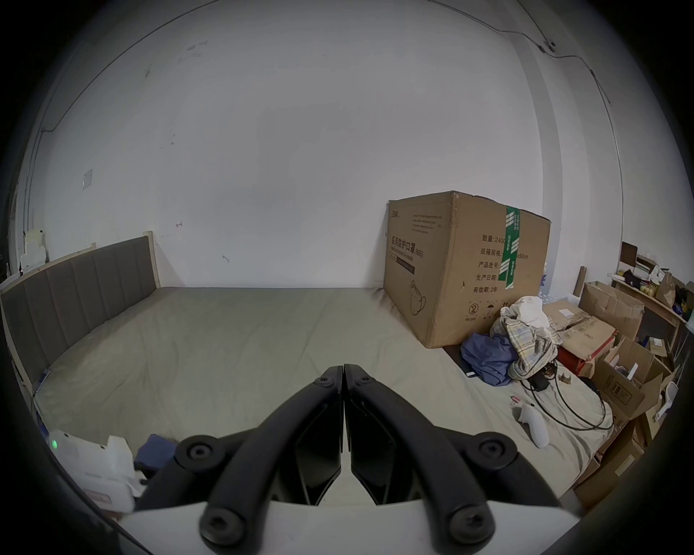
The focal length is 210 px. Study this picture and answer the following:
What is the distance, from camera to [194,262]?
103.9 cm

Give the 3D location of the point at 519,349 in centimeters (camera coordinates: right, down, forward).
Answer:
(48.1, 20.0, 41.7)

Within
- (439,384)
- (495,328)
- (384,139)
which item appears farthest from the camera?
(384,139)

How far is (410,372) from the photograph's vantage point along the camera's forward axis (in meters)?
0.514

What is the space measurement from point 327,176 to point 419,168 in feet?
1.718

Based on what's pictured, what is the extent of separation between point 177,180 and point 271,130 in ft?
2.152

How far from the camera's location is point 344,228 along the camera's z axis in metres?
1.091

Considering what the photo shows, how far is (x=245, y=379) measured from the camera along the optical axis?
17.74 inches

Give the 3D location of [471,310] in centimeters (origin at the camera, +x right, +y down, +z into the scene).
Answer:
(41.0, 10.8, 59.6)

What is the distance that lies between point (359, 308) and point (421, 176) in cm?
82.4

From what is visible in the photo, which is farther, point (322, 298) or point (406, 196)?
point (406, 196)

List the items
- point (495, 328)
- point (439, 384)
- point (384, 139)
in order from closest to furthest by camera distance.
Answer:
point (439, 384), point (495, 328), point (384, 139)

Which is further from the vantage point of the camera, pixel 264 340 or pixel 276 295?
pixel 276 295

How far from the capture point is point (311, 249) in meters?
1.104

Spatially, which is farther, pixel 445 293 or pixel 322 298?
pixel 322 298

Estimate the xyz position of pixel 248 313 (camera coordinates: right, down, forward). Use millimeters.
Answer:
(-419, 150, 801)

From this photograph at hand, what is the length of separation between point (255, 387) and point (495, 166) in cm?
173.8

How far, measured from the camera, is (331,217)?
1065mm

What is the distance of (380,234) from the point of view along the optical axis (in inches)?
44.19

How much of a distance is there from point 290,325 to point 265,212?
2.092ft

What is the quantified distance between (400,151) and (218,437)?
136.8 cm

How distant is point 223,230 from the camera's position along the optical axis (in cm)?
101.0

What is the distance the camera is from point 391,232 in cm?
103.4
